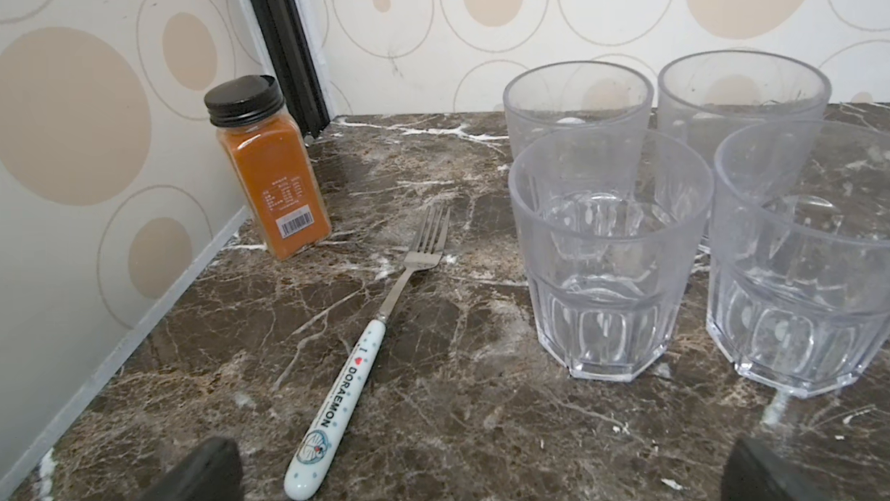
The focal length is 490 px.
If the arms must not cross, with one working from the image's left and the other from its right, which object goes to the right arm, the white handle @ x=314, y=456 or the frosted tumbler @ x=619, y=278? the frosted tumbler
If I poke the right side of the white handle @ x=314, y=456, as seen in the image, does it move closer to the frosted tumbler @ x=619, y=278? no
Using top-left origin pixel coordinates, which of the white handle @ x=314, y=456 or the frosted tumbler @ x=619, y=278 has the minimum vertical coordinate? the frosted tumbler
